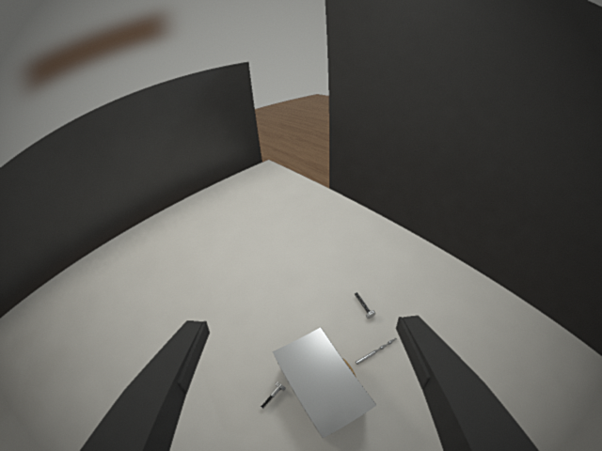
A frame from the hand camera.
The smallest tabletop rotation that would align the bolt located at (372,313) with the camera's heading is 20 deg.
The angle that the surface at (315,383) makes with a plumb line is 90 deg.
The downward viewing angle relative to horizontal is 40 deg.
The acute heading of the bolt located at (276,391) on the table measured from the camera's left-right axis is 54 deg.
